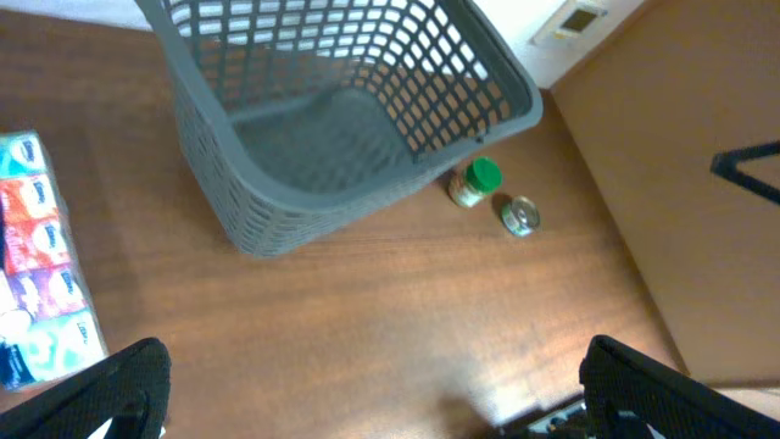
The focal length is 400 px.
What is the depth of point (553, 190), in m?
0.938
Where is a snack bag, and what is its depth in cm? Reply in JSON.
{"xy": [22, 160], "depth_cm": 42.6}
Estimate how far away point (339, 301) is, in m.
0.583
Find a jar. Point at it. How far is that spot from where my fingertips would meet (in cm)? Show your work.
Where the fingertips would meet: pixel (387, 360), depth ≈ 9.5 cm
Jar: pixel (475, 182), depth ≈ 71.9 cm
Forward = object depth - fingertip depth = 71.9 - 9.5 = 62.4 cm
Right of the fingertips ≈ 15.4 cm
Down from the fingertips ≈ -10.3 cm
Total distance = √(forward² + right² + down²) = √(62.4² + 15.4² + (-10.3)²) = 65.1 cm
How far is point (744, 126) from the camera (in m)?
0.761
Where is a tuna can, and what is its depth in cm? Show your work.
Location: (521, 218)
Edge pixels: (511, 201), (531, 232)
Apparent size = √((531 - 511)² + (232 - 201)²) = 37 px
Actual size ≈ 7.3 cm
Depth = focal length × actual size / apparent size = 400 × 7.3 / 37 = 78.9 cm
